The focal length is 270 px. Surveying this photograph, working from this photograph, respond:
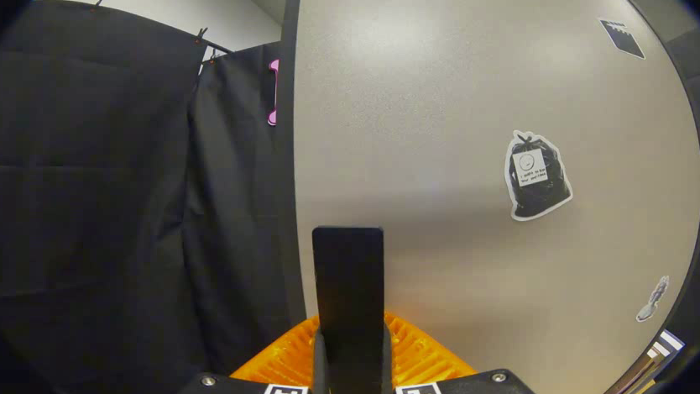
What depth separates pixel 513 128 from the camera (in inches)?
4.77

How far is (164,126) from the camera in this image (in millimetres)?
833

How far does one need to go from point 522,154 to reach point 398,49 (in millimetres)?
95

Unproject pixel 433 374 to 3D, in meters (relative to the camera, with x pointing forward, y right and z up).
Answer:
(0.080, 0.031, -0.077)

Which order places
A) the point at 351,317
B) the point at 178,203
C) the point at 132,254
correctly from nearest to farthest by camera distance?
the point at 351,317, the point at 132,254, the point at 178,203

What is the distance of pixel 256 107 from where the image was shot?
2.957 feet

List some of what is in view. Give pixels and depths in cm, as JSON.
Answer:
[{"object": "flat upright handle", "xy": [348, 306], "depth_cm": 11.4}]

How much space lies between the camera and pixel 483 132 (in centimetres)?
12.6

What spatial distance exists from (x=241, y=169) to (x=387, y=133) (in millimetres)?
858

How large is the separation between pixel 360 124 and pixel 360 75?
0.112ft

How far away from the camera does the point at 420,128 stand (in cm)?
13.4

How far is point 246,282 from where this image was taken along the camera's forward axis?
86.7 cm

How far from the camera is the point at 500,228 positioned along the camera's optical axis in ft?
0.415

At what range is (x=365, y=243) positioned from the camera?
113 millimetres

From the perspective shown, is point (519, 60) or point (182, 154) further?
point (182, 154)

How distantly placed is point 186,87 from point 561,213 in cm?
125.1

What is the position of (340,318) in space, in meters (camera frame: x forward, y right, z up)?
(0.114, -0.005, -0.063)

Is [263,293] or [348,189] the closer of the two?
[348,189]
